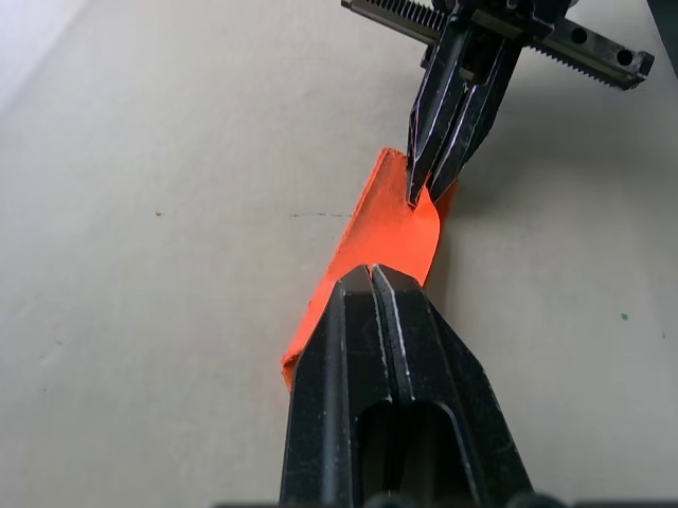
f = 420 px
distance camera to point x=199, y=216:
16.4 centimeters.
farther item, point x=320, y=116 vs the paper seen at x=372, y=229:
Point x=320, y=116.
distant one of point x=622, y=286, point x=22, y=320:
Point x=622, y=286.
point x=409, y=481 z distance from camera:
6.1 centimeters.
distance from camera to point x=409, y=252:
16.0 centimeters.
